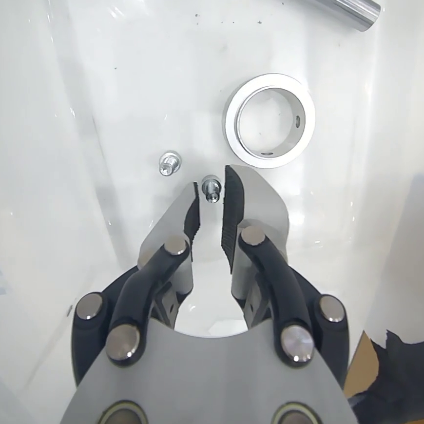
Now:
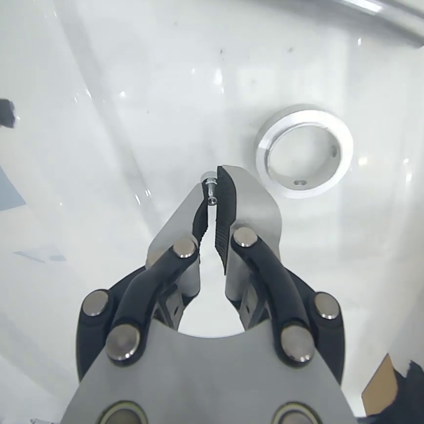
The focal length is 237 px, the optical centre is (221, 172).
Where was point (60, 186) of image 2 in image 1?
[2, 151]
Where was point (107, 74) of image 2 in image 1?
[77, 25]
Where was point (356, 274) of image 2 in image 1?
[320, 260]
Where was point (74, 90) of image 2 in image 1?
[38, 38]
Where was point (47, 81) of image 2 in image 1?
[9, 26]
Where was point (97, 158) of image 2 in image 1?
[52, 117]
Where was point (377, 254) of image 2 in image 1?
[338, 237]
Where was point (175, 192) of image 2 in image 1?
[137, 162]
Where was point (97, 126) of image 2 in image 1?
[58, 81]
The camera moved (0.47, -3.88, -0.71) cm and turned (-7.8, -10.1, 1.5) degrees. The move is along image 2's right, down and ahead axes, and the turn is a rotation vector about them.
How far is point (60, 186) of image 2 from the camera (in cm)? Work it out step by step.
In image 1: (2, 151)
Lens distortion: too large to triangulate
Depth by eye ≈ 15.9 cm
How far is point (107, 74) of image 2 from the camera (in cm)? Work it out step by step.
In image 1: (77, 25)
Lens distortion: too large to triangulate
Depth by eye ≈ 12.4 cm
